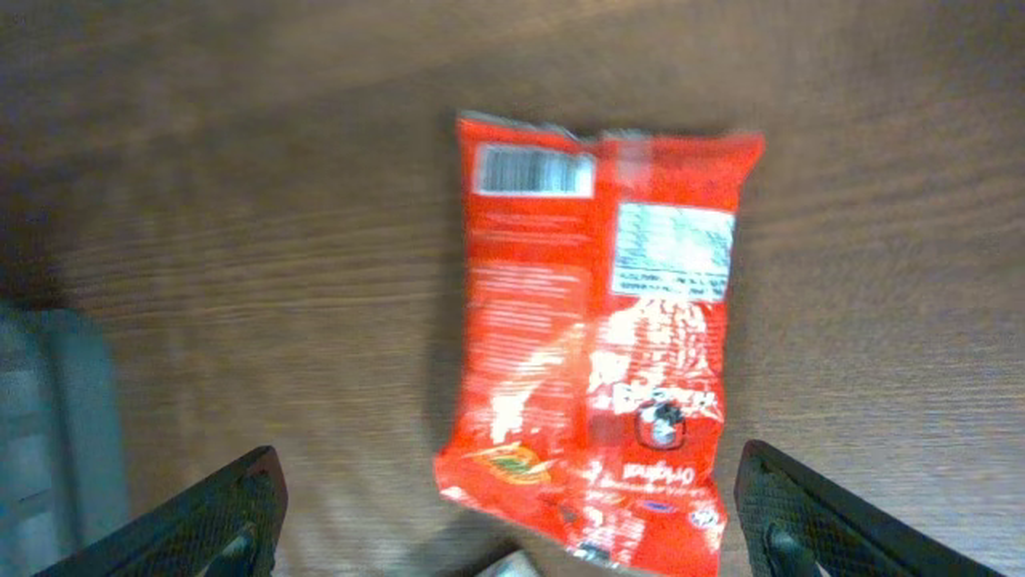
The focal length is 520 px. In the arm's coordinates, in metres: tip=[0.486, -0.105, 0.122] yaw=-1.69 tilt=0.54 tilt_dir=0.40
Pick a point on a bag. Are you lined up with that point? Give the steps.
Bag: pixel (578, 455)
Going straight down, the gripper lands at: (583, 388)
Offset right in the image ≈ -0.001 m
Offset up in the image ≈ -0.024 m
Image right, in the arm's axes = (cos(yaw), sin(yaw)) = (cos(-1.69), sin(-1.69)) = (-0.119, -0.993)
Image up, in the arm's axes = (-sin(yaw), cos(yaw)) = (0.993, -0.119)
Move = offset right × image right + offset up × image up = -0.001 × (-0.119, -0.993) + (-0.024) × (0.993, -0.119) = (-0.024, 0.004) m
Target = tip + move = (0.486, -0.105) + (-0.024, 0.004) = (0.462, -0.101) m
Distance to move = √((-0.024)² + 0.004²) = 0.024 m
Lined up (within 0.02 m)? 0.024 ≥ 0.02, so no
